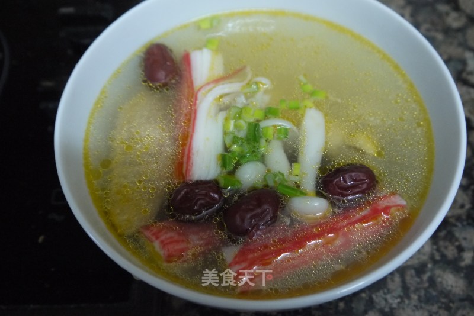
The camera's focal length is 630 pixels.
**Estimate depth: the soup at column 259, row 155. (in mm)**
Maybe 279 mm.

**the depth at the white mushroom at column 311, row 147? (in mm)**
Roughly 284 mm.

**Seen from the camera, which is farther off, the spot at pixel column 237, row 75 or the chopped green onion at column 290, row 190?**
My answer is the spot at pixel column 237, row 75.

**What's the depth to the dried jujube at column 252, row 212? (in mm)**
Approximately 257 mm.

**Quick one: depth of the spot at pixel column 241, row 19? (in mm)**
329 mm or so.

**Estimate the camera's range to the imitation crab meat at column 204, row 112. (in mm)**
Close to 291 mm.

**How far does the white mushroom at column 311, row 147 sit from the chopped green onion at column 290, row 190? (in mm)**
Straight line: 28 mm.

